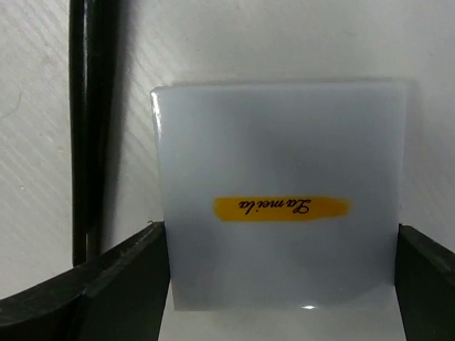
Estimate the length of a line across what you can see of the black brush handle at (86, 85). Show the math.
Actual span ≈ 1.3 cm
Endpoints: (70, 85), (114, 86)
Span in pixels = √((114 − 70)² + (86 − 85)²) = 44 px
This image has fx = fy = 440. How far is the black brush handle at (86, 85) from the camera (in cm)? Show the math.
Distance from the camera = focal length × actual span / span in pixels = 440 × 1.3 / 44 = 13.0 cm
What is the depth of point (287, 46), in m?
0.136
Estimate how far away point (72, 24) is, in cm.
12.5
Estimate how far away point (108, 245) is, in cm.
15.8
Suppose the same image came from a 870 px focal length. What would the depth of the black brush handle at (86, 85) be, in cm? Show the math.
Distance from the camera = focal length × actual span / span in pixels = 870 × 1.3 / 44 = 25.7 cm
